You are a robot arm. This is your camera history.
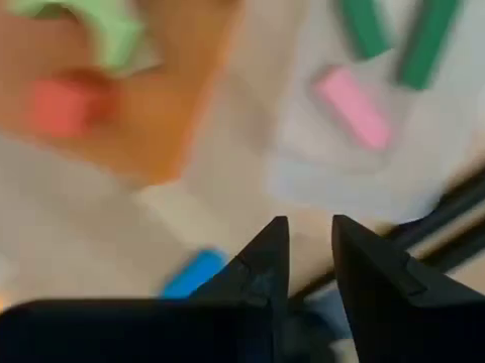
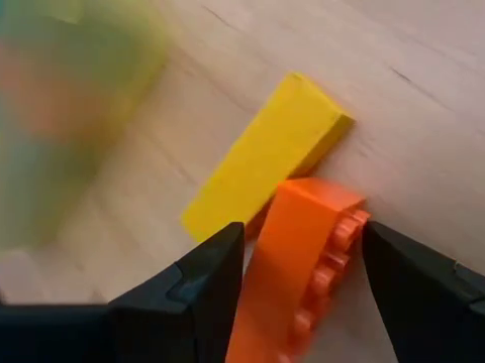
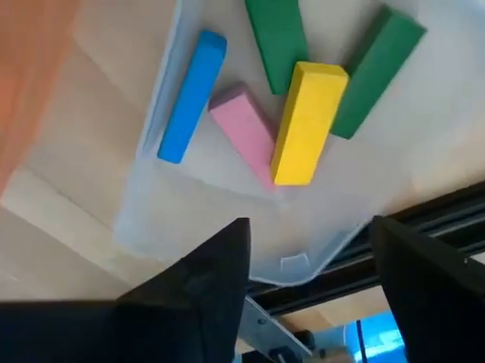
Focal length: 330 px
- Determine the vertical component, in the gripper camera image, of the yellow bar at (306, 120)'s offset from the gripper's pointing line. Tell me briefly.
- About 2.3 cm up.
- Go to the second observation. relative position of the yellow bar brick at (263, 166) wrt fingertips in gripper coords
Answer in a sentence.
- Move 1.6 cm left, 1.9 cm up and 1.6 cm forward.
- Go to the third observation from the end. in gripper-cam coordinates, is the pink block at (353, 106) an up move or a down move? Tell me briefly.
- Up from the camera's view.
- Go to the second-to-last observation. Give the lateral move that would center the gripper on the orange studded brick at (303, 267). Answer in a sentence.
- It's 0.3 cm left.
